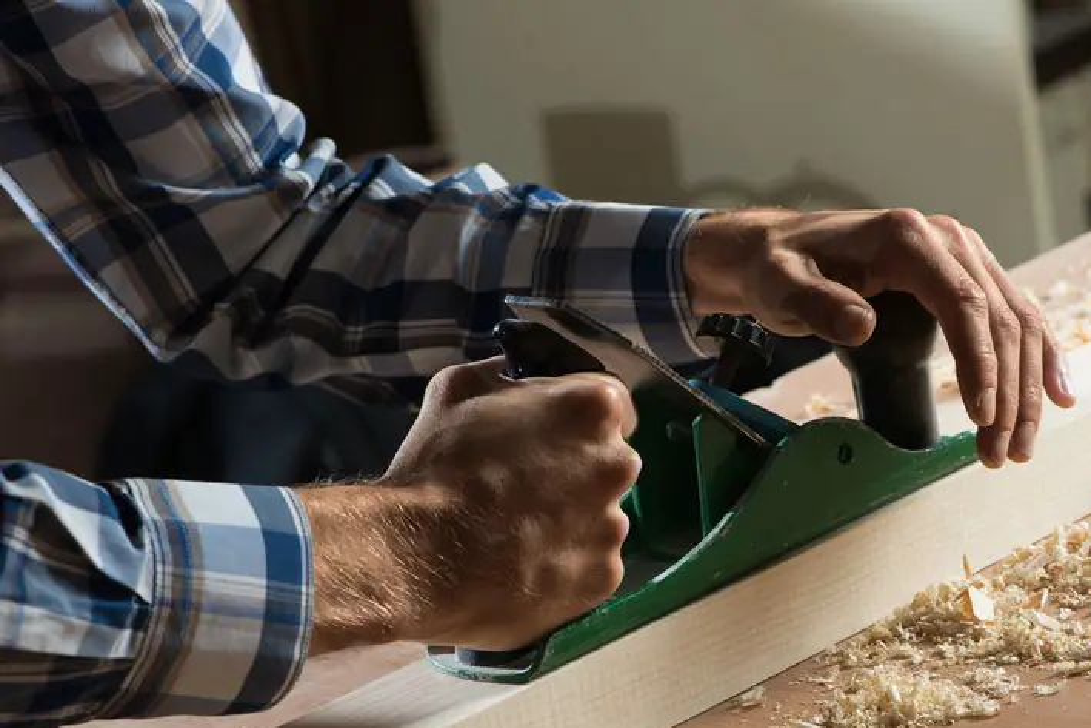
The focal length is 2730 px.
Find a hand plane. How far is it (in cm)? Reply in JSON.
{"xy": [728, 464], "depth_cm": 101.9}
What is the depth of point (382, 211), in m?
1.229
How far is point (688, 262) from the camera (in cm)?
118.6
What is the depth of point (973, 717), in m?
0.960
